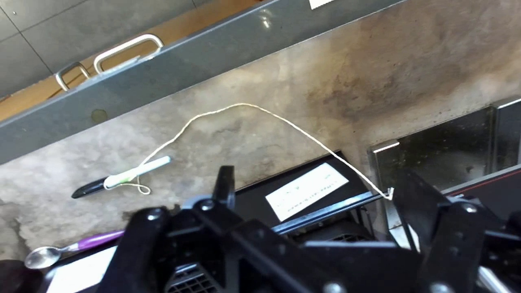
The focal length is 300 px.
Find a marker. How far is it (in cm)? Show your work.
Pixel: (111, 181)
Edge pixels: (72, 195), (170, 161)
Apparent span = sqrt((170 - 72)^2 + (195 - 161)^2) = 104 px
True span ≈ 14.0 cm
Depth = focal length * true span / apparent span = 300 * 14.0 / 104 = 40.4 cm
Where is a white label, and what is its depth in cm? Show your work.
Pixel: (320, 181)
Edge pixels: (273, 209), (337, 171)
Apparent span = sqrt((337 - 273)^2 + (209 - 171)^2) = 74 px
True span ≈ 9.5 cm
Depth = focal length * true span / apparent span = 300 * 9.5 / 74 = 38.5 cm
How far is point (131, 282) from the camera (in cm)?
7.8
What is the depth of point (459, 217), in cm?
10.7
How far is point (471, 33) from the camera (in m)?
0.352
